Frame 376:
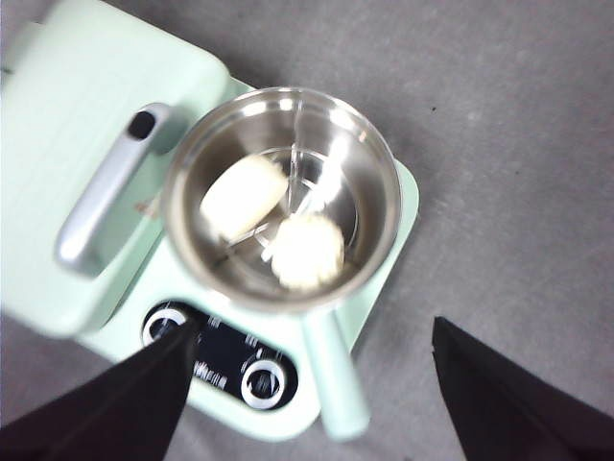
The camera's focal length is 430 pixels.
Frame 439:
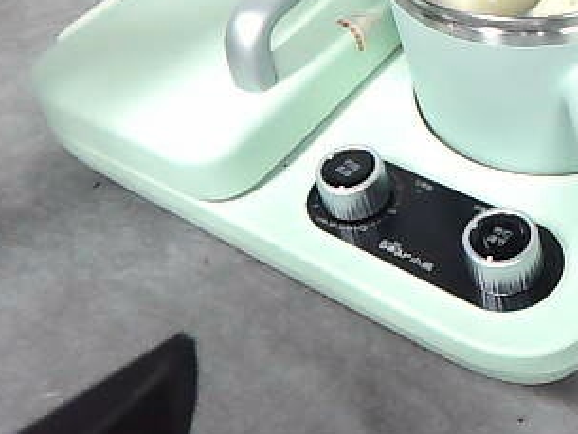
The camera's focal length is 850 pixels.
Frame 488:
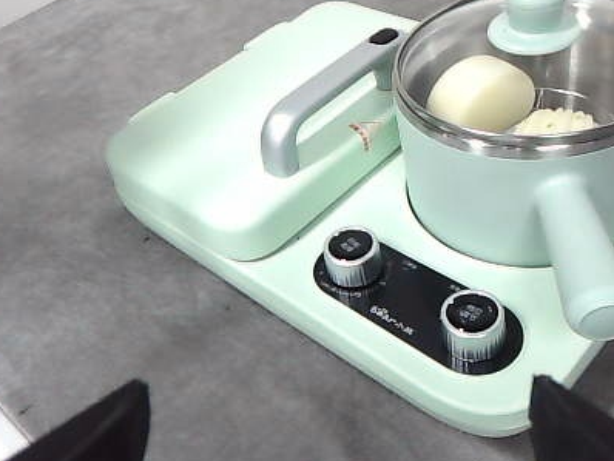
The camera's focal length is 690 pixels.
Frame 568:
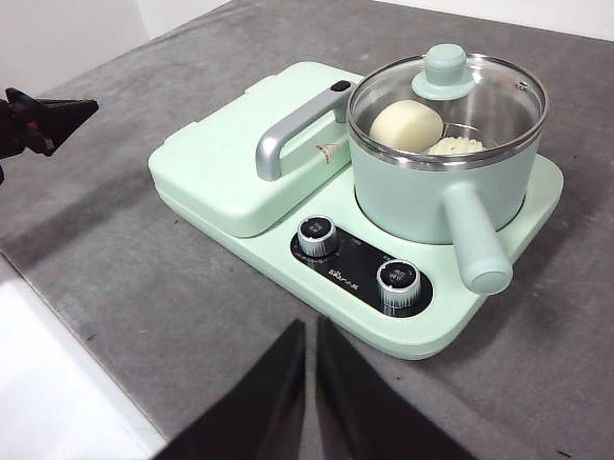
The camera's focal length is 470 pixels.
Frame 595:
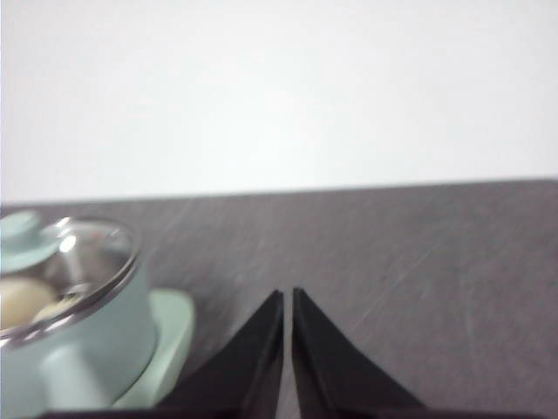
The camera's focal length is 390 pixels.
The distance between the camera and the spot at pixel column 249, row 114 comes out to 712 millimeters.
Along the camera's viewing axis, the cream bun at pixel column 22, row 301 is 310 millimeters out.
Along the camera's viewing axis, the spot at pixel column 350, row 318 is 435 millimeters out.
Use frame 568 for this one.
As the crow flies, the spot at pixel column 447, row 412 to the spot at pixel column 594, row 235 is 233 millimeters.
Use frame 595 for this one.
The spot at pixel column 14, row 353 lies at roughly 243 millimeters from the camera.
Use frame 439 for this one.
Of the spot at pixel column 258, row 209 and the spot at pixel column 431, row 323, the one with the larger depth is the spot at pixel column 258, row 209.
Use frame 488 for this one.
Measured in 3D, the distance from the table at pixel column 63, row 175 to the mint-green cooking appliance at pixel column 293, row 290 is 322 millimeters.
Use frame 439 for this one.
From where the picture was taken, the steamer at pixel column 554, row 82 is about 345 millimeters away.
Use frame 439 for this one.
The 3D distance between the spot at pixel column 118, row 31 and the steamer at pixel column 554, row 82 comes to 271 millimeters.
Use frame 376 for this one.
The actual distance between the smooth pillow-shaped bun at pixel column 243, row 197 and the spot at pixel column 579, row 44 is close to 398 millimeters.
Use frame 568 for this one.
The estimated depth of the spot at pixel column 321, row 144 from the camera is 466 millimeters.
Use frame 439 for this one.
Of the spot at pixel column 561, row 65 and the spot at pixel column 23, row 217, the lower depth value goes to the spot at pixel column 561, row 65.
